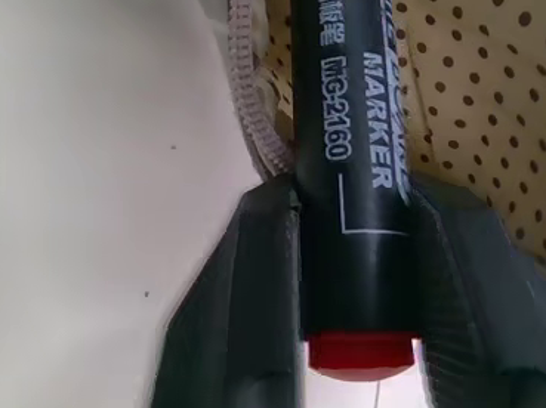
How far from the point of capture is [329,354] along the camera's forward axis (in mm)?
83

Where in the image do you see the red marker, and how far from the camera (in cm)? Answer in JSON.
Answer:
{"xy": [345, 89], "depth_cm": 8.9}

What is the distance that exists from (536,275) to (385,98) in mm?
36

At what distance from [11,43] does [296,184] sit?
9.0 cm

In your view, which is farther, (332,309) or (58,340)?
(58,340)

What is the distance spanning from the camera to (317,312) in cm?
8.5

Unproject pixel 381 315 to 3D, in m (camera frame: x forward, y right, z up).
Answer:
(0.083, 0.015, -0.016)

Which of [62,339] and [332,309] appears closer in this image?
[332,309]

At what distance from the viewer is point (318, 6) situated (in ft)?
0.305

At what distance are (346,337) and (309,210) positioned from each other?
0.76 inches

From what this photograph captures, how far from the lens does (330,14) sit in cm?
9.2

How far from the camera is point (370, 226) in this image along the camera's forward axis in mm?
85

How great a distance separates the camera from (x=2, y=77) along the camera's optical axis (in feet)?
0.457

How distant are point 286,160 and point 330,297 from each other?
25mm

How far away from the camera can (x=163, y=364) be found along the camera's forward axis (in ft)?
0.209

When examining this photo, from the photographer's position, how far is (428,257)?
0.079m

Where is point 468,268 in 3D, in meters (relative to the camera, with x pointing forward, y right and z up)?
(0.066, 0.022, -0.007)

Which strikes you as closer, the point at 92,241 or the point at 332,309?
the point at 332,309
